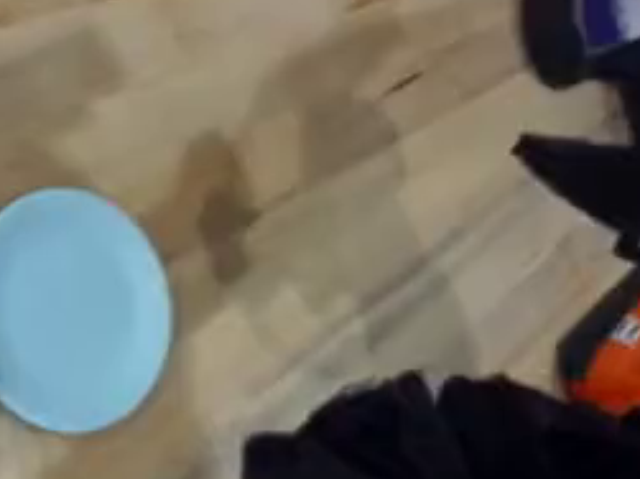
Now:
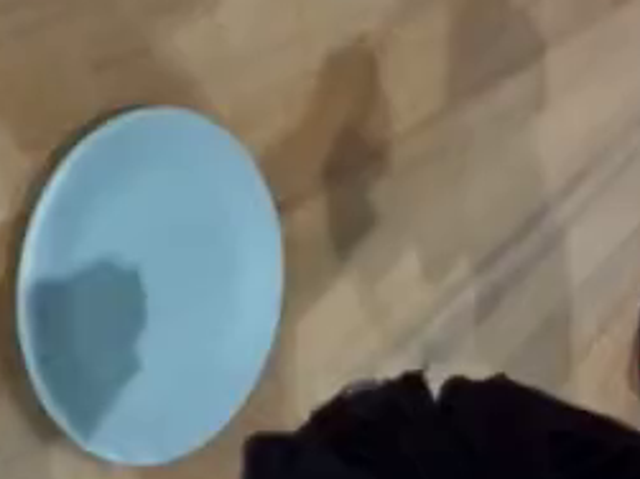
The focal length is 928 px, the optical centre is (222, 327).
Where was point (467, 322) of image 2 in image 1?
[360, 349]
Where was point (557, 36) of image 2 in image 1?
[409, 126]
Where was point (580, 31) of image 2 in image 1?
[433, 122]
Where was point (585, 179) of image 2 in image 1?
[463, 235]
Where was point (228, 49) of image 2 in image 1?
[110, 151]
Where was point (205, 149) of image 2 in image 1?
[95, 215]
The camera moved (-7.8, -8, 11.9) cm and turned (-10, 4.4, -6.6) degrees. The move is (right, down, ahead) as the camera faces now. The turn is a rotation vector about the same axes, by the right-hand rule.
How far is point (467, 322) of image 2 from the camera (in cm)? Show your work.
In image 1: (360, 349)
Lens distortion: small
Corrected for the turn = (360, 349) rotated by (10, -4.4, 6.6) degrees = (295, 198)
Disparity in x = 295 - 467 = -172 px
Pixels from centre = 295 - 222 = 73 px
Depth = (focal length · move right - pixels from centre · move ahead) / disparity = (928 · (-7.8) - 73 · 11.9) / (-172) = (-7238.4 - 868.7) / (-172) = -8107.1 / (-172) = 47.1 cm
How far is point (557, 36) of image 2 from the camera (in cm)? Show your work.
In image 1: (409, 126)
Lens distortion: small
Corrected for the turn = (409, 126) rotated by (10, -4.4, 6.6) degrees = (376, -27)
Disparity in x = 376 - 557 = -181 px
Pixels from centre = 376 - 222 = 154 px
Depth = (focal length · move right - pixels from centre · move ahead) / disparity = (928 · (-7.8) - 154 · 11.9) / (-181) = (-7238.4 - 1832.6) / (-181) = -9071 / (-181) = 50.1 cm
